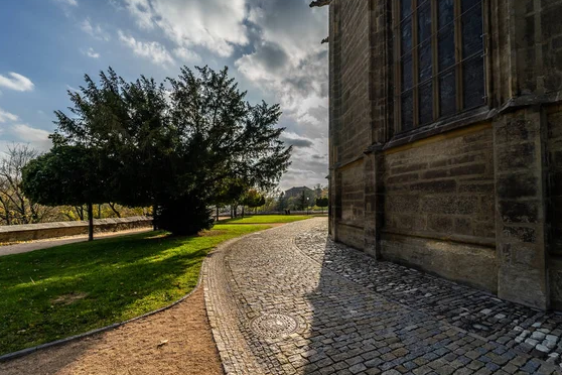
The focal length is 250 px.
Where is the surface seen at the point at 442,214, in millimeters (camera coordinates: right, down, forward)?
(3616, 597, 5560)

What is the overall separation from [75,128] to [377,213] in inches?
578

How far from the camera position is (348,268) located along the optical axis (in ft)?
20.9

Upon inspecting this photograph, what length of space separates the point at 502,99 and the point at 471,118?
0.53 metres

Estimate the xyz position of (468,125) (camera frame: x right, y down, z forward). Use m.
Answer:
(3.74, -1.24, 4.94)

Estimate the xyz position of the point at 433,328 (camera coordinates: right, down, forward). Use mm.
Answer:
(2005, 1849, 3272)

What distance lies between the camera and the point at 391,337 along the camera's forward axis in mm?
3064

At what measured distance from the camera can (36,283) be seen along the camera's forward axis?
17.7 feet

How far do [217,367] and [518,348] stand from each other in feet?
10.9

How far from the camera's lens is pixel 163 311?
3.97 m

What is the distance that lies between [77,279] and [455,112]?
9443 millimetres

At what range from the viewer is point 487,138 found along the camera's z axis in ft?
15.5

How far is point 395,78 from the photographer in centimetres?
725

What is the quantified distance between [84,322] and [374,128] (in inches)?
314

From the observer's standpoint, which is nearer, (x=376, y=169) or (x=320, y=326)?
(x=320, y=326)

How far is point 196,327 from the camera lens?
3456 millimetres

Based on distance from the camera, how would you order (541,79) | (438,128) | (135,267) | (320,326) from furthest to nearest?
(135,267) → (438,128) → (541,79) → (320,326)

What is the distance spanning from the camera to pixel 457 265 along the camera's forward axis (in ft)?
16.8

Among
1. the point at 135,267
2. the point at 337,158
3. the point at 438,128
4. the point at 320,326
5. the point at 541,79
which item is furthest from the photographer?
the point at 337,158

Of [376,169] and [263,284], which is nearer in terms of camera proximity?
[263,284]

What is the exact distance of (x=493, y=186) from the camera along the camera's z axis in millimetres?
4667

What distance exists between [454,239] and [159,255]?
8.65 m

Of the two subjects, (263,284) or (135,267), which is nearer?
(263,284)
